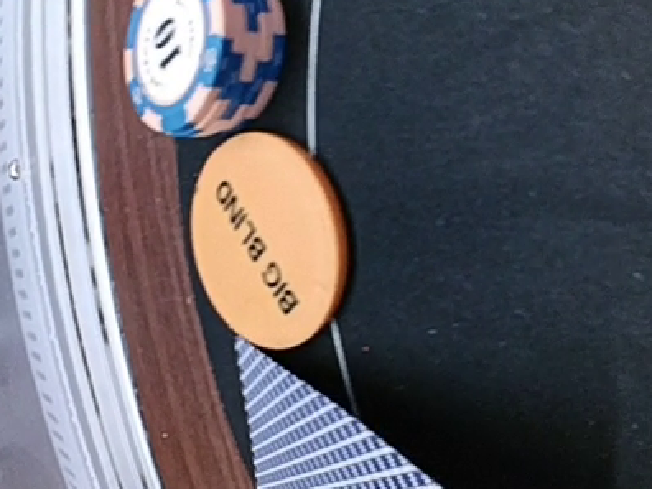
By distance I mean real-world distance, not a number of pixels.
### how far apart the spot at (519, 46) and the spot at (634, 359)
approx 2.0 inches

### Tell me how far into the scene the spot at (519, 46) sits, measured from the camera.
It's roughly 3.1 inches from the lens.

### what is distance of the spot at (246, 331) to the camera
Maybe 5.1 inches.

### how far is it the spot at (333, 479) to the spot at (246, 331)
Somewhere around 1.7 inches.

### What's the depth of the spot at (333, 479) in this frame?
I'd say 4.0 inches.

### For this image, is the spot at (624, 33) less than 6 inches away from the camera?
yes

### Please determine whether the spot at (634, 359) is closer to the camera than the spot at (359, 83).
yes

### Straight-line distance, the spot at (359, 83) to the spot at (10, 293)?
My estimate is 10.6 inches.

